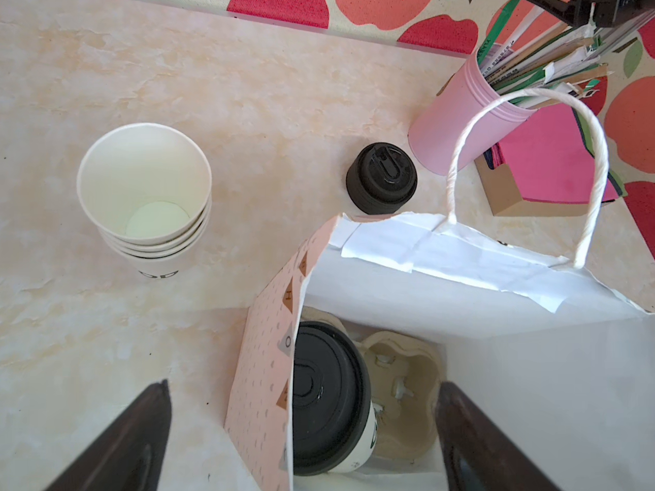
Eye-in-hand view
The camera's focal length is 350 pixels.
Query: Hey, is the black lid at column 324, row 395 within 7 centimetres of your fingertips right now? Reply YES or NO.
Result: NO.
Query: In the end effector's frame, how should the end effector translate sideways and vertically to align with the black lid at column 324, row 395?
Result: 1.3 centimetres to the right, 10.7 centimetres down.
